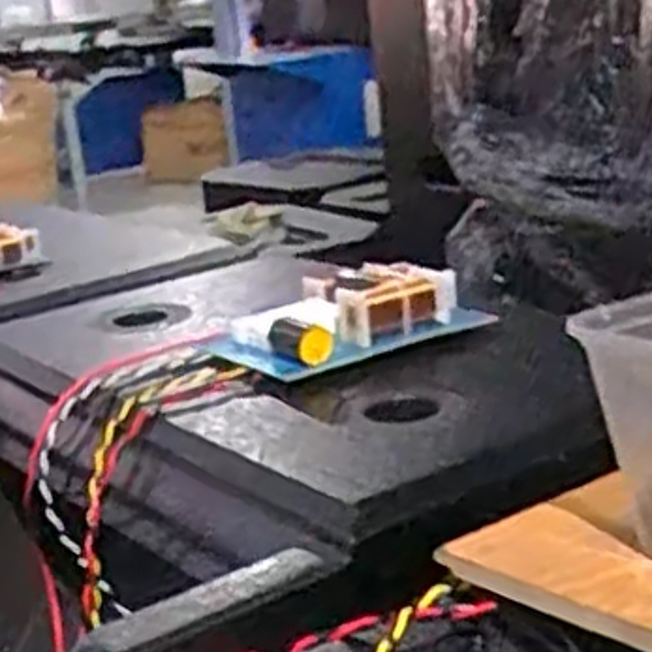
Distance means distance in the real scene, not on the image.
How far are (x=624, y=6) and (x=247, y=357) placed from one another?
0.448 meters

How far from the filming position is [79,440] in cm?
70.2

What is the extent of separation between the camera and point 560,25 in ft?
3.373

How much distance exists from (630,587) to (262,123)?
234.8 centimetres

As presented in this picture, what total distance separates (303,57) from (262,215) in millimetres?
638

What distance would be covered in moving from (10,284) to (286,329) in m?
0.369

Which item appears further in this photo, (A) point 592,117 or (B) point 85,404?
(A) point 592,117

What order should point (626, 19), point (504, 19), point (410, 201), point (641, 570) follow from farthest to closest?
point (410, 201) > point (504, 19) > point (626, 19) > point (641, 570)

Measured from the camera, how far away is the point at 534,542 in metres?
0.436

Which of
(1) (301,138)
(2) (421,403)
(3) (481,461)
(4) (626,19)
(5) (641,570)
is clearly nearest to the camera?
(5) (641,570)

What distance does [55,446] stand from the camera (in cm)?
70.5

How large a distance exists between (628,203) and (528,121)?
0.421 feet

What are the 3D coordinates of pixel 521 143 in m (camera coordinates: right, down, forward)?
(0.172, -0.159, 1.099)

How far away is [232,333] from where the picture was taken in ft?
2.464

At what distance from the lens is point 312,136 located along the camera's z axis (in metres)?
2.533

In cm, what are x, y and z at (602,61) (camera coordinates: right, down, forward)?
(21.9, -20.8, 99.8)

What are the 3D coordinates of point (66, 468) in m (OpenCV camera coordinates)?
(-0.150, 0.083, 0.703)

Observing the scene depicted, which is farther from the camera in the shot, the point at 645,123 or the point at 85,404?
the point at 645,123

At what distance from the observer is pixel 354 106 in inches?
92.67

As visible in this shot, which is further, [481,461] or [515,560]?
[481,461]

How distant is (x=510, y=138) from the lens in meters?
1.107

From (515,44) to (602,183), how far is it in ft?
0.500

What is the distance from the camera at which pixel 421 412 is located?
618mm
